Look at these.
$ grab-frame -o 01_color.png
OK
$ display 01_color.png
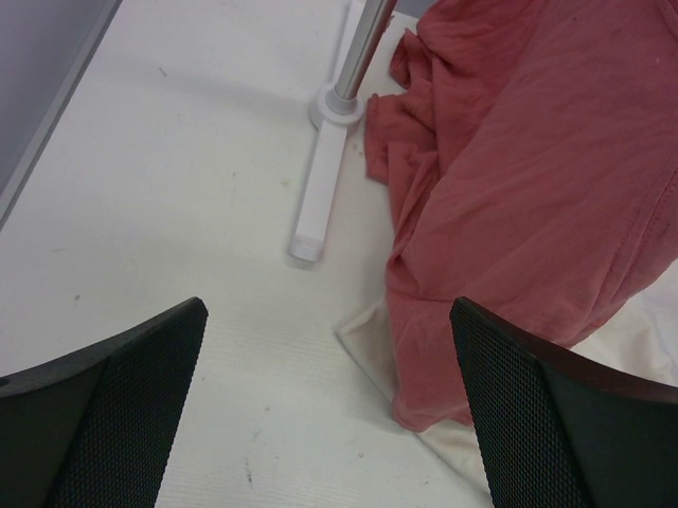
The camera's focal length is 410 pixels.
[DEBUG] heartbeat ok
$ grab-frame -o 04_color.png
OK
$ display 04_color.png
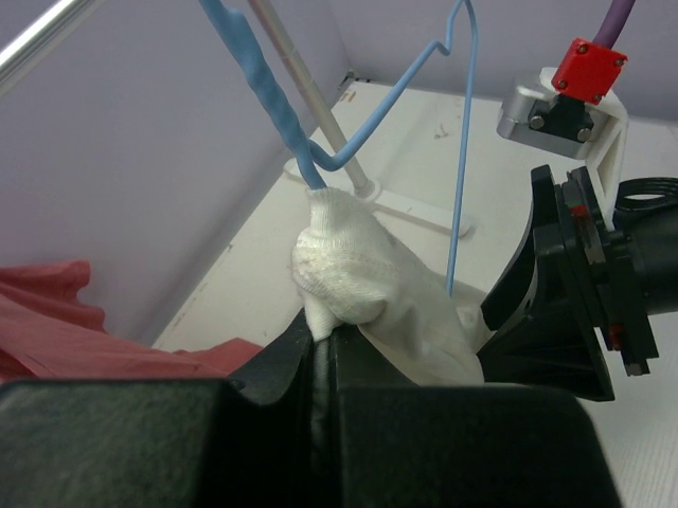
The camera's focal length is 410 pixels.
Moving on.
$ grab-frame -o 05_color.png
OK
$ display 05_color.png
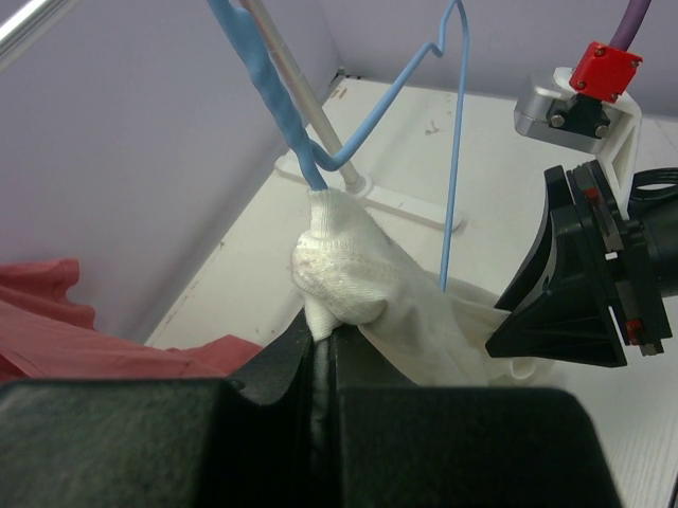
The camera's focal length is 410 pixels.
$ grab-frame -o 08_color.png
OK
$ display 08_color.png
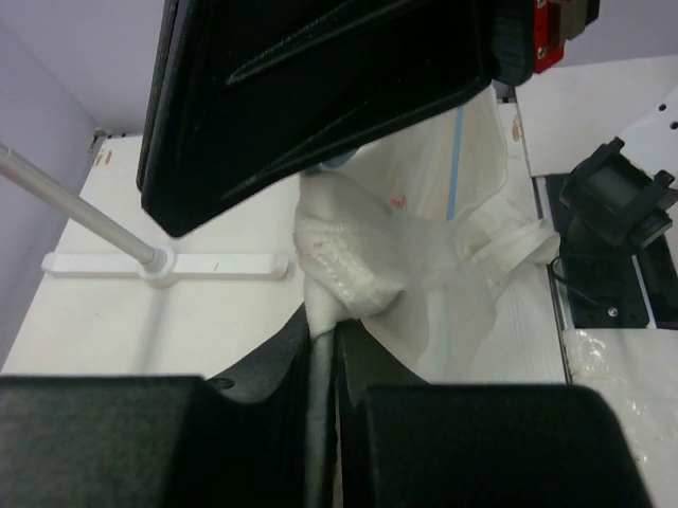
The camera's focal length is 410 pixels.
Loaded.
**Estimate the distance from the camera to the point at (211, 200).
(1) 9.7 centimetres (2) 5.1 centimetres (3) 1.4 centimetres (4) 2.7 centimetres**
1

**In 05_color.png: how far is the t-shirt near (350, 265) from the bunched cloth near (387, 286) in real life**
1.3 centimetres

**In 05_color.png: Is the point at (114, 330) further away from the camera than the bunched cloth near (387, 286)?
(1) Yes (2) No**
1

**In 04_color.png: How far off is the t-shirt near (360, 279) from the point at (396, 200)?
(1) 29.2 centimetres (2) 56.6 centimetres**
2

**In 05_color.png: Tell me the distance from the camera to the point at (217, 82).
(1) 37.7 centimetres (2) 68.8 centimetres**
2

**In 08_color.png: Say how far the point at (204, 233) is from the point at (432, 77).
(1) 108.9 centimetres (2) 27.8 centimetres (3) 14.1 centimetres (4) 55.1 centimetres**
4

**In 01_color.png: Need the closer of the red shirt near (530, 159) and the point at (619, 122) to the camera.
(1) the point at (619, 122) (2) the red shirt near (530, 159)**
1

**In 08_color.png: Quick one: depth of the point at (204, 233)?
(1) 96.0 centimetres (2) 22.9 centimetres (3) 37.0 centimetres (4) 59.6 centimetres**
4

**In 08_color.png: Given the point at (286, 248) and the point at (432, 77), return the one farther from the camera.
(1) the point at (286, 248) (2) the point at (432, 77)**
1

